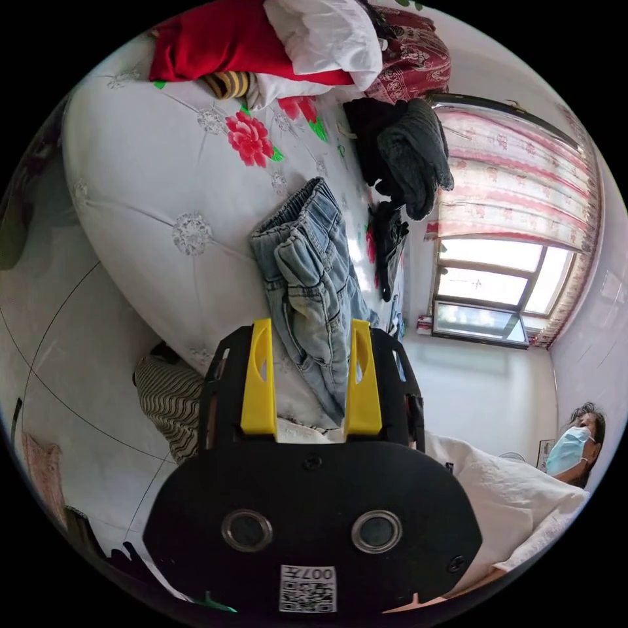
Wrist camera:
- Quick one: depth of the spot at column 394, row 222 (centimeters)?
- Roughly 52.6cm
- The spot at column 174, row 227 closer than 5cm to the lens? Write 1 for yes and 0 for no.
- 0
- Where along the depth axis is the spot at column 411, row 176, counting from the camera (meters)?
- Roughly 0.336m
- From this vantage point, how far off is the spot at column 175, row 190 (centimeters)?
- Roughly 8.4cm
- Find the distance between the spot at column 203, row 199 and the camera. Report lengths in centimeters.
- Roughly 10.4cm
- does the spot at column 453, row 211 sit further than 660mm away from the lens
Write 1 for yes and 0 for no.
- 1
